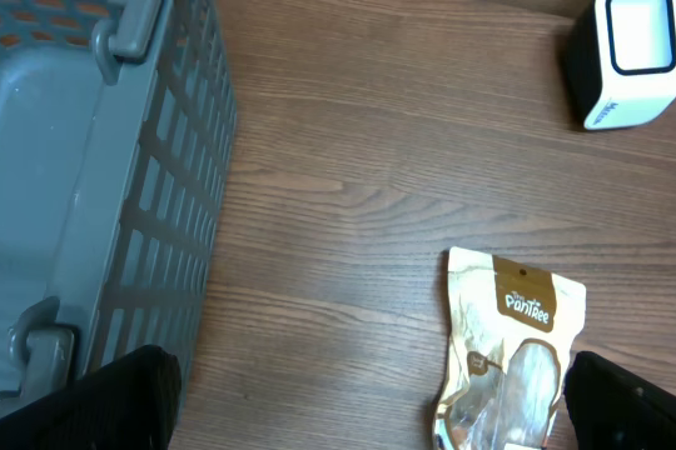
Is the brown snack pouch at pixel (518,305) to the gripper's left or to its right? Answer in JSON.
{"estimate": "right"}

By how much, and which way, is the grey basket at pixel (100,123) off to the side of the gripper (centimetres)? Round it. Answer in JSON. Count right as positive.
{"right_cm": -10}

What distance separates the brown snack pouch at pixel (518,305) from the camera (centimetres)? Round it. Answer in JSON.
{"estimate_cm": 37}

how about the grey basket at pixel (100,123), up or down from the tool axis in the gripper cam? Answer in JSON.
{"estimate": "up"}

